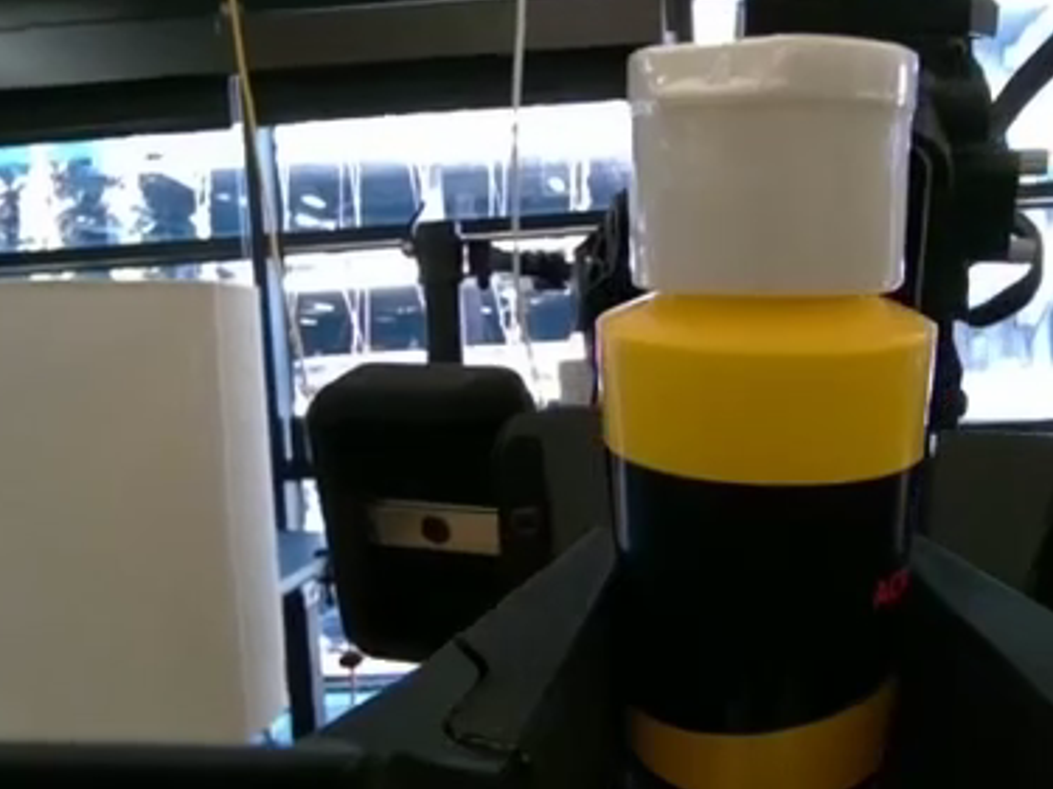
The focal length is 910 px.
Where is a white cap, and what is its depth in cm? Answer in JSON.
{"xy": [770, 192], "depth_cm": 7.6}
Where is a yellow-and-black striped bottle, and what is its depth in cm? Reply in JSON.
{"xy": [762, 360], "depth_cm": 7.6}
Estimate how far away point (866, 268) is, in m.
0.080
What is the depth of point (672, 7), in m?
3.045
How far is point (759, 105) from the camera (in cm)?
7.5
